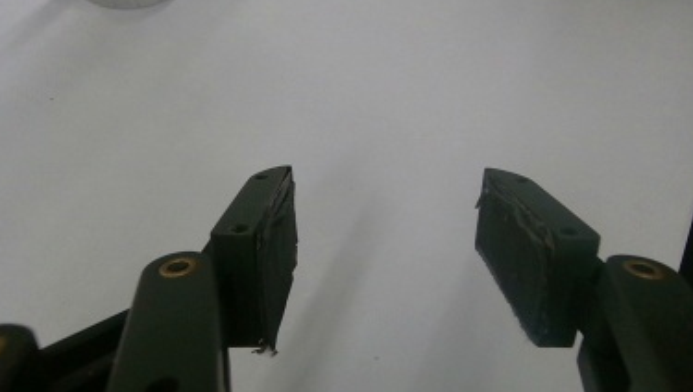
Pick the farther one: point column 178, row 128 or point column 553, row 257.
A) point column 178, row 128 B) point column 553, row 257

A) point column 178, row 128

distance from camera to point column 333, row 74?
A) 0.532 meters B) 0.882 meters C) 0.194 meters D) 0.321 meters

C) 0.194 meters

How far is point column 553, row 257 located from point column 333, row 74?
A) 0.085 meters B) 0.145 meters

B) 0.145 meters

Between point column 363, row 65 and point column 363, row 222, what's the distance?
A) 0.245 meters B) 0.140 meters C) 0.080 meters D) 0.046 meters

C) 0.080 meters

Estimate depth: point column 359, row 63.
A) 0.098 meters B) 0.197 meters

B) 0.197 meters

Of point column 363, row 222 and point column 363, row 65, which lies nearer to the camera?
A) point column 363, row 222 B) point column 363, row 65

A) point column 363, row 222

